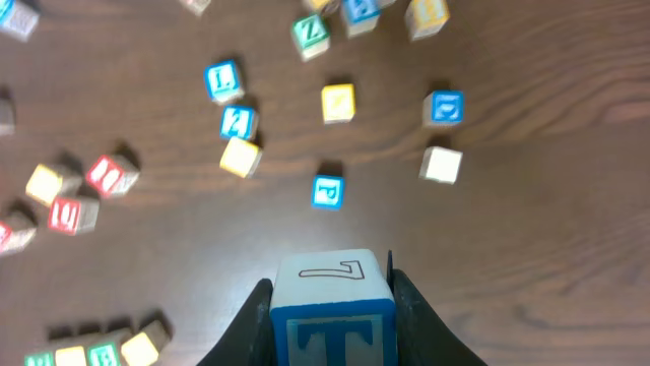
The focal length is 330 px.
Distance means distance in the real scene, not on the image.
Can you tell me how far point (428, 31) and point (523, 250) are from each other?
26.0 cm

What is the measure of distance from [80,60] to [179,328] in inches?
12.54

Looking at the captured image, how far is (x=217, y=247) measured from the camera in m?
0.37

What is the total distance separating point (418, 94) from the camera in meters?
0.36

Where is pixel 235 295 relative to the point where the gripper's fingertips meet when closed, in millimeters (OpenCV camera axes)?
(-97, 92, 273)

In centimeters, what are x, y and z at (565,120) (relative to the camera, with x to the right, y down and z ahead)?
(26.7, -6.7, 35.8)

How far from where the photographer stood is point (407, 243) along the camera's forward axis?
364 mm

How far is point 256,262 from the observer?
0.37 m

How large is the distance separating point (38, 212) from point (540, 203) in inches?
22.09

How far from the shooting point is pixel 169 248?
1.202 feet

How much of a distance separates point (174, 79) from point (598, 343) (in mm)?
555

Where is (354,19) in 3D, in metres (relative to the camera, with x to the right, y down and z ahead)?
(0.033, -0.161, 0.326)

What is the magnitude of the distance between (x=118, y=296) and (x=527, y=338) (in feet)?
1.52

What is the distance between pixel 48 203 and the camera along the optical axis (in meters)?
0.37

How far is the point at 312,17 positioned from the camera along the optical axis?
1.073 feet

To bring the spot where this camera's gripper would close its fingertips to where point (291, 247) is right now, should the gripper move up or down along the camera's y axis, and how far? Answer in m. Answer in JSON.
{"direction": "down", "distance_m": 0.038}

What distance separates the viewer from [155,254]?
1.204 feet

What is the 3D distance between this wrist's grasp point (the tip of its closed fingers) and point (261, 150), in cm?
27.9

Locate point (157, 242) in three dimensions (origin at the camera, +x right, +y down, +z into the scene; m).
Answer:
(-0.183, 0.068, 0.366)

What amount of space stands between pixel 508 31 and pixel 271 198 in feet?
1.04

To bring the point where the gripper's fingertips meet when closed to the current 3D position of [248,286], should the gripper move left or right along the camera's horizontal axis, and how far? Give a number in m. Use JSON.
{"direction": "left", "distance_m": 0.082}

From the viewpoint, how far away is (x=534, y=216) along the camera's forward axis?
1.186ft
